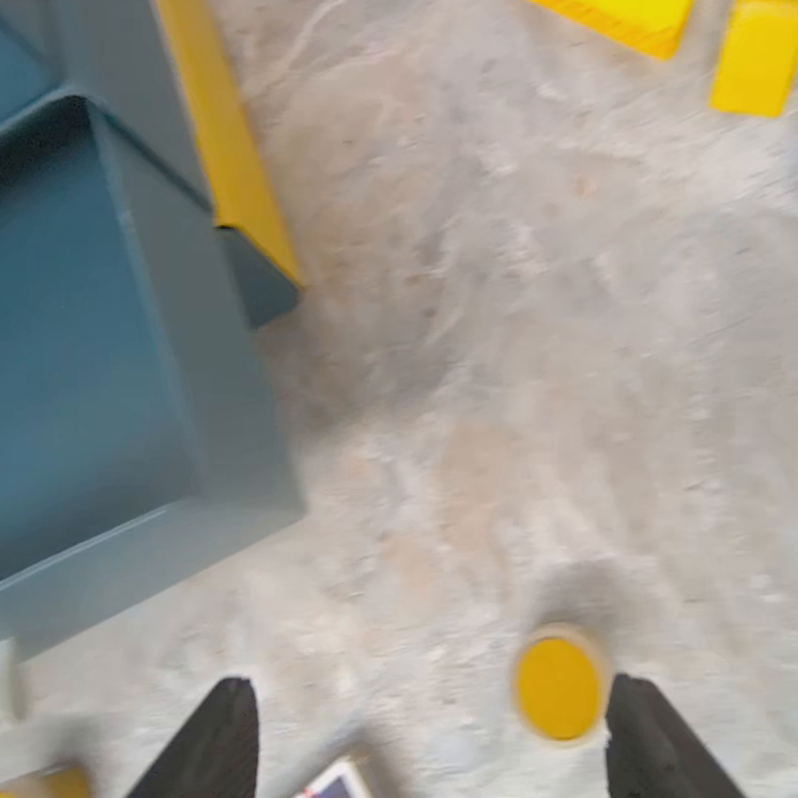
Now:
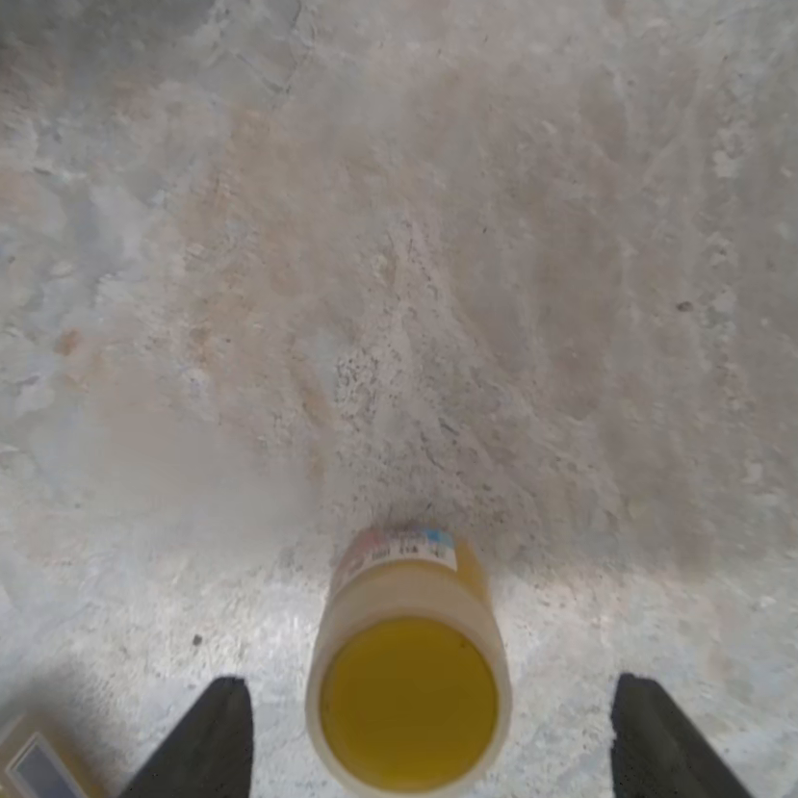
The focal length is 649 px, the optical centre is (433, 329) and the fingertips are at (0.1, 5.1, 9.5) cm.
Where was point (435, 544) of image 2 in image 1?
[571, 628]
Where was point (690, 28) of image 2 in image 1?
[665, 354]
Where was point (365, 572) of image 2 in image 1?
[532, 632]
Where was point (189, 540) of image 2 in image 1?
[444, 640]
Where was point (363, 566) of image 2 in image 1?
[531, 640]
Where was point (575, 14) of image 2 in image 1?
[608, 357]
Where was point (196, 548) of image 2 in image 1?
[448, 644]
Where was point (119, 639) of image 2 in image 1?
[408, 702]
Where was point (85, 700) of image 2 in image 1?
[389, 741]
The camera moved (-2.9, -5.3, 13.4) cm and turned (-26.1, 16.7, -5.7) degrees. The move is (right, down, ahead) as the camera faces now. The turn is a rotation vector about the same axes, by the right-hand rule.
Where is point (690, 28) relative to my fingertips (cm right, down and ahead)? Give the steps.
Match in image 1: (665, 354)
Lens distortion: small
Corrected for the turn = (665, 354) rotated by (26.1, -16.7, 5.7) degrees = (486, 63)
Parallax in x = 486 - 690 = -204 px
Pixels from centre = 486 - 433 = 53 px
Depth = (focal length * move right - pixels from centre * move ahead) / parallax = (649 * (-2.9) - 53 * 13.4) / (-204) = (-1882.1 - 710.2) / (-204) = -2592.3 / (-204) = 12.7 cm
Right of the camera ~ 5.1 cm
Down from the camera ~ -5.5 cm
From the fingertips = (right, down, depth) - fingertips = (5.1, -5.5, 12.7) - (0.1, 5.1, 9.5) = (5.0, -10.6, 3.2) cm
Would the fingertips close on that exact spot? no
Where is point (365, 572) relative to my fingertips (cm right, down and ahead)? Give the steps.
Match in image 1: (532, 632)
Lens distortion: small
Corrected for the turn = (532, 632) rotated by (26.1, -16.7, 5.7) degrees = (324, 314)
Parallax in y = 314 - 572 = -258 px
Pixels from centre = 314 - 329 = -15 px
Depth = (focal length * move down - pixels from centre * move ahead) / parallax = (649 * (-5.3) - (-15) * 13.4) / (-258) = (-3439.7 - (-201)) / (-258) = -3238.7 / (-258) = 12.6 cm
Right of the camera ~ -1.3 cm
Down from the camera ~ 4.4 cm
From the fingertips = (right, down, depth) - fingertips = (-1.3, 4.4, 12.6) - (0.1, 5.1, 9.5) = (-1.4, -0.7, 3.1) cm
Would the fingertips close on that exact spot? no
